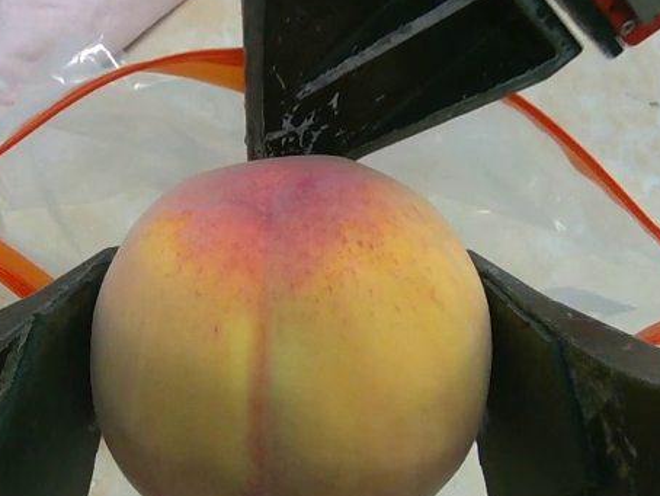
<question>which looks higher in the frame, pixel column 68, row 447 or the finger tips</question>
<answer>the finger tips</answer>
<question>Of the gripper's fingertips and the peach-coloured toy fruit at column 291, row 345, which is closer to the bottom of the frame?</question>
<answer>the peach-coloured toy fruit at column 291, row 345</answer>
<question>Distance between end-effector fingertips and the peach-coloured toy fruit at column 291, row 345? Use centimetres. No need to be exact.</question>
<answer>6</answer>
